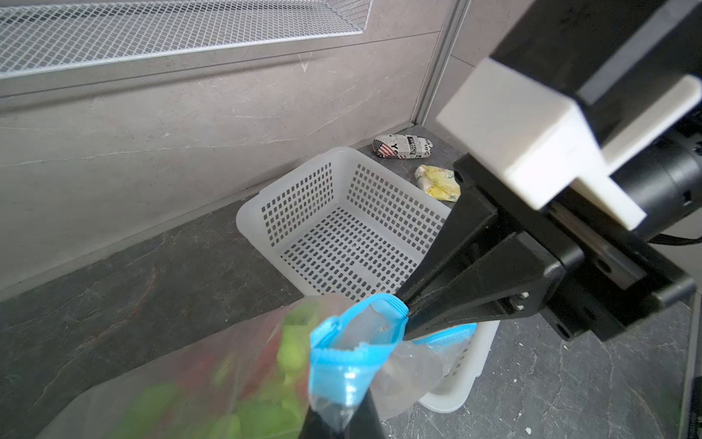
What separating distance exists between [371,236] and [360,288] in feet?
0.356

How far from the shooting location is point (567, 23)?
70mm

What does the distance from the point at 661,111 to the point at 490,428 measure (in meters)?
0.416

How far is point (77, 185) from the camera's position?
36.0 centimetres

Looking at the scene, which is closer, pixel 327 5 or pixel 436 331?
pixel 436 331

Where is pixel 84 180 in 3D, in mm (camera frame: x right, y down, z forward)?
(-372, -51, 361)

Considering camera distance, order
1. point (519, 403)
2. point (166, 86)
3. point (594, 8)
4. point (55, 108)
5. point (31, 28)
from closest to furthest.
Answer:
point (594, 8)
point (31, 28)
point (55, 108)
point (166, 86)
point (519, 403)

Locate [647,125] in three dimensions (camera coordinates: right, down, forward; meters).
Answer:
(0.079, -0.023, 0.074)

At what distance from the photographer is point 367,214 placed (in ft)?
1.758

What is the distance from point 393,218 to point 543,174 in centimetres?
43.9

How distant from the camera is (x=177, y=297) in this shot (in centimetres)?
39.1

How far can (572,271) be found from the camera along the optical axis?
0.128 metres

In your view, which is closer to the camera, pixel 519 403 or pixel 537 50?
pixel 537 50

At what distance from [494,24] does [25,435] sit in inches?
40.98

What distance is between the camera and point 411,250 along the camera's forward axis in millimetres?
505

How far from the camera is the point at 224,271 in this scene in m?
0.429

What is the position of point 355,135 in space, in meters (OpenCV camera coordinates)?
(0.011, -0.216, 0.734)

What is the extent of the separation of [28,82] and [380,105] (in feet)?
2.111

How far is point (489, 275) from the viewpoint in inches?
5.01

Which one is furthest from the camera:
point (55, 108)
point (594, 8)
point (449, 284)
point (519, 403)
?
point (519, 403)

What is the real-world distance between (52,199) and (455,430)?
0.605 m

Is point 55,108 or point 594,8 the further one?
point 55,108

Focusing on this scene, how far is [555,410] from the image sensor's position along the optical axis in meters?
0.392
